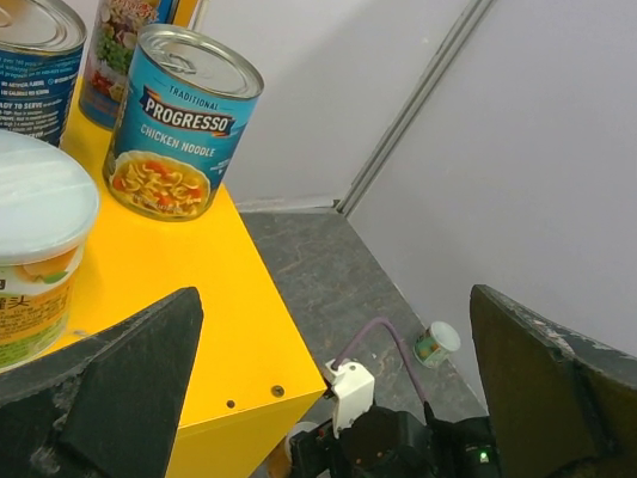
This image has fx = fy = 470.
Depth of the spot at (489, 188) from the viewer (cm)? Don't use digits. ninety-two centimetres
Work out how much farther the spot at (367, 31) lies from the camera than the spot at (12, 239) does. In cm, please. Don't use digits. sixty-four centimetres
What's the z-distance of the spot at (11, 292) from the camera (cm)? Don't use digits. nineteen centimetres
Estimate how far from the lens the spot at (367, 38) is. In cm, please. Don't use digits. eighty-three centimetres
